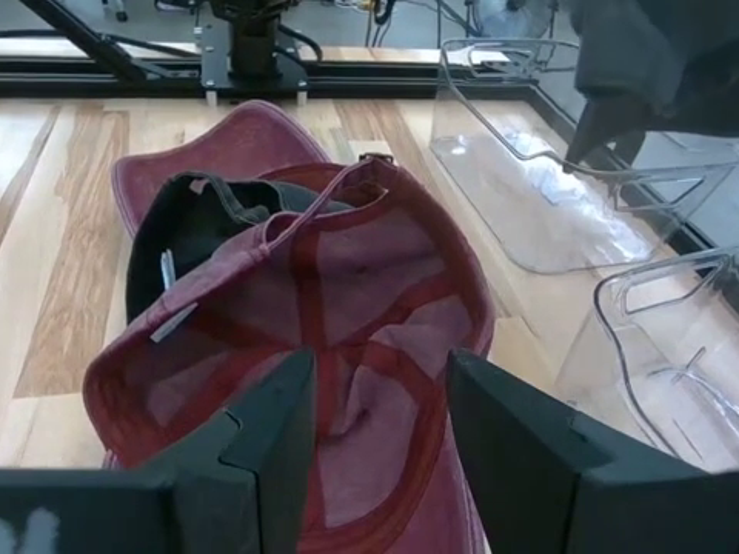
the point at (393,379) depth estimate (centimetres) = 27.1
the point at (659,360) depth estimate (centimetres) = 37.9
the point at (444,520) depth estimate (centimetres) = 20.6
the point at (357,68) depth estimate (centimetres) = 66.2
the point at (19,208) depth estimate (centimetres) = 40.0
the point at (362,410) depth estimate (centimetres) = 27.1
